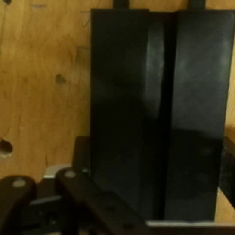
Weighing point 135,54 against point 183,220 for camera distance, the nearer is point 135,54.
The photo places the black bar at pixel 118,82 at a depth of 5.4 inches.
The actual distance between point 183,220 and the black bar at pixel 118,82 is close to 3.0 inches.
